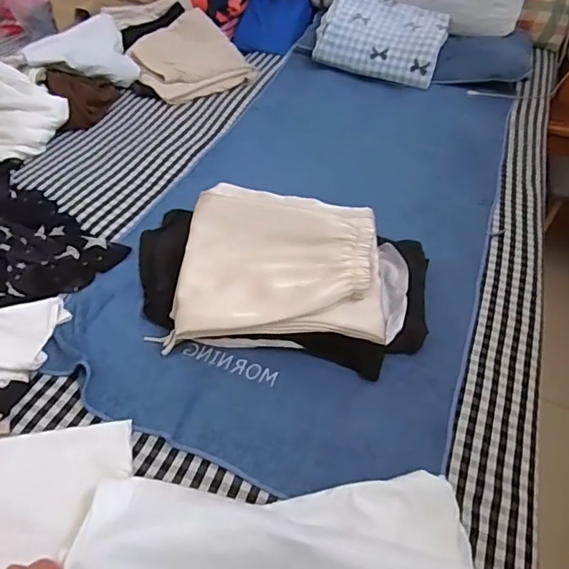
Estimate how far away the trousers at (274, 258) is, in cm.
84.6
